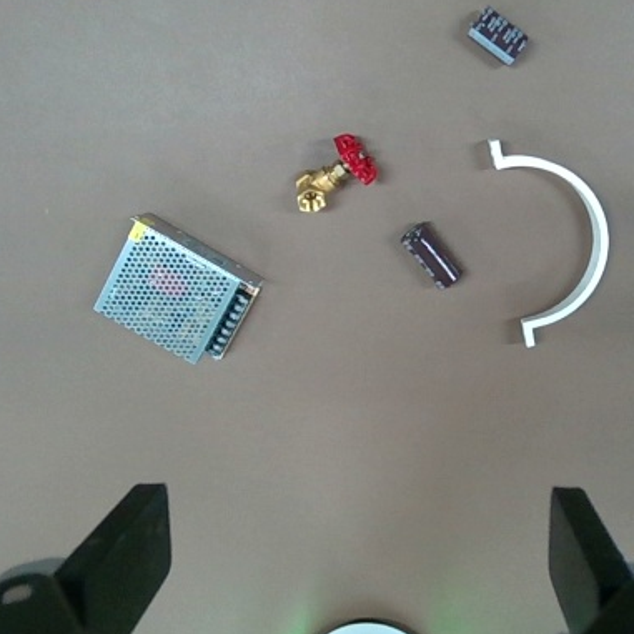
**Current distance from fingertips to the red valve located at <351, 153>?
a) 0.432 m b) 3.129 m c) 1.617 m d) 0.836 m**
a) 0.432 m

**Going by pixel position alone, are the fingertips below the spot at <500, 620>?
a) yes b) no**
b) no

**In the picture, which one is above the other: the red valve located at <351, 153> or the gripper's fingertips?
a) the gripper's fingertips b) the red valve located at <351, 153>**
b) the red valve located at <351, 153>

